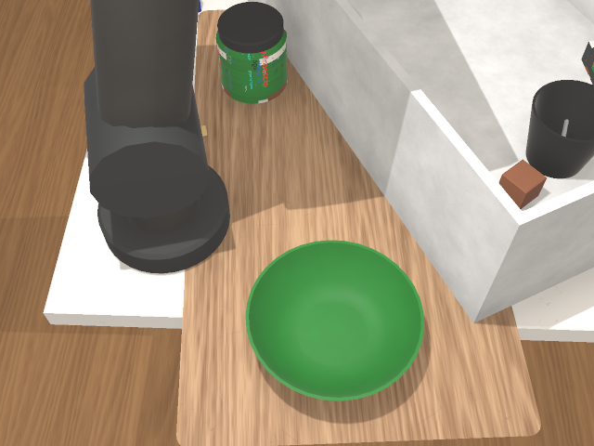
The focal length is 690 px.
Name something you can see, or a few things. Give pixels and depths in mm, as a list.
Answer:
- block (522,183): 735 mm
- bowl (334,320): 680 mm
- cup (581,125): 787 mm

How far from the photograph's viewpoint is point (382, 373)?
0.63 metres

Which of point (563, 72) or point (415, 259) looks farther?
point (563, 72)

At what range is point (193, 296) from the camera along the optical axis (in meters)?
0.70

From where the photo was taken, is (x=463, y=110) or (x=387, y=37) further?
(x=387, y=37)

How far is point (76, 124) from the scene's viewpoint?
191.2cm

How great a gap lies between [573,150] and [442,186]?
0.18 meters

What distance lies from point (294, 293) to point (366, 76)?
0.23 metres

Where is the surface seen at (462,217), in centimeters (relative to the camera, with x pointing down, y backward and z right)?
(-0.5, -62.3, 14.8)

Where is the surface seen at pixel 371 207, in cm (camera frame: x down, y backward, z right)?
(-1.7, -76.2, 8.2)

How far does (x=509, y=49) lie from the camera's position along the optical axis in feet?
2.96

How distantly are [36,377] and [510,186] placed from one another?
1.15 meters

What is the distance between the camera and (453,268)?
0.68 m

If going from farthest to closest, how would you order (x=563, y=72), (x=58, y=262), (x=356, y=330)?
(x=563, y=72) → (x=58, y=262) → (x=356, y=330)

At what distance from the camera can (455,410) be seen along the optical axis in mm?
633

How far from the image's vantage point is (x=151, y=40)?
503 millimetres

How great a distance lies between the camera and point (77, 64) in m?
2.05

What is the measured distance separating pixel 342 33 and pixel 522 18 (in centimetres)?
34.8
